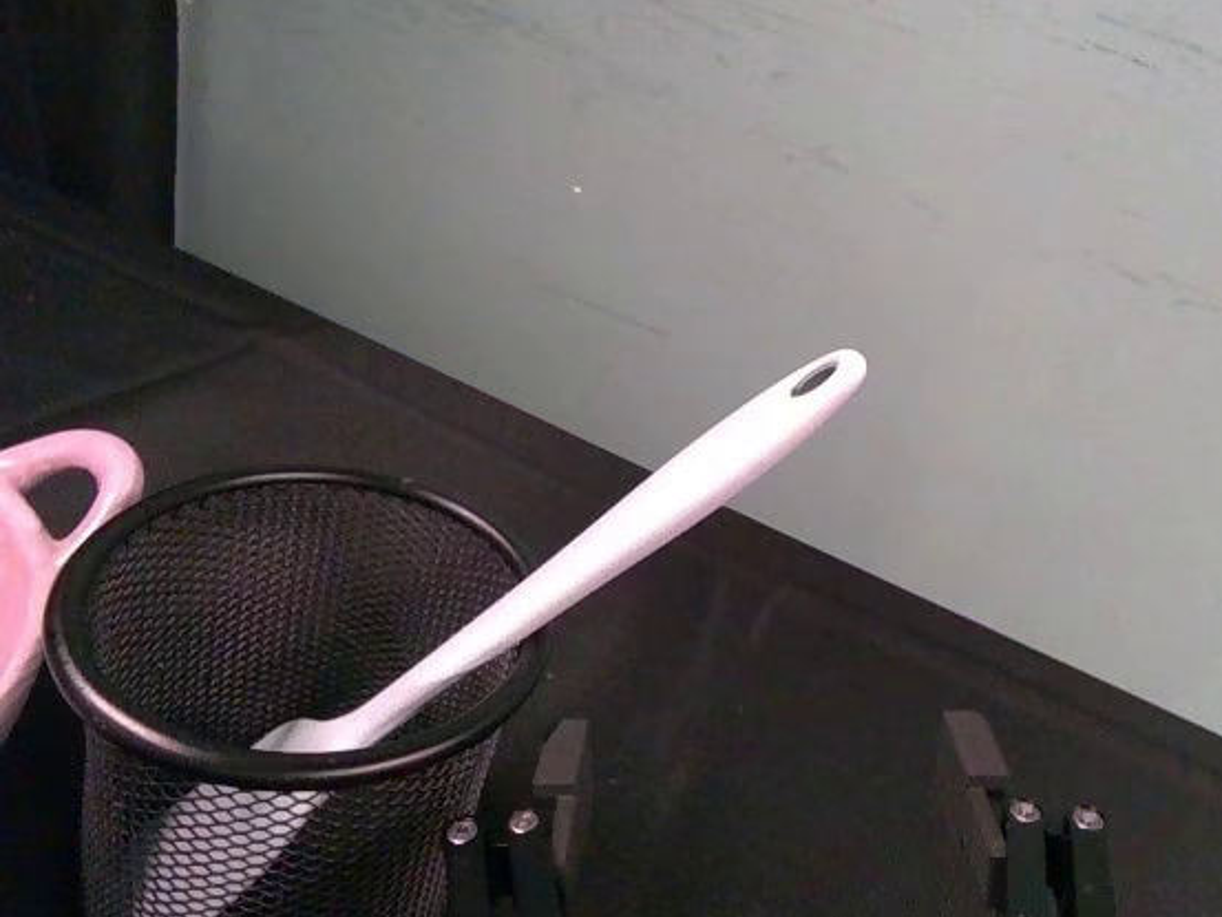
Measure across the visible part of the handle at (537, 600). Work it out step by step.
Actual size: about 13.2 cm
Edge pixels: (355, 737), (863, 356)
Size in the image = sqrt((863 - 355)^2 + (737 - 356)^2) = 635 px
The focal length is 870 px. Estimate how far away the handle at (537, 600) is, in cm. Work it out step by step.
Distance = focal length * actual size / size in the image = 870 * 13.2 / 635 = 18.1 cm
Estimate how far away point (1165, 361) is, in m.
0.639
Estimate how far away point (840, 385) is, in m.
0.172
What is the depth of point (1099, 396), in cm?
66.3
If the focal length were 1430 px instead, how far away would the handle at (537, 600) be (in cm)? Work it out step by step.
Distance = focal length * actual size / size in the image = 1430 * 13.2 / 635 = 29.7 cm
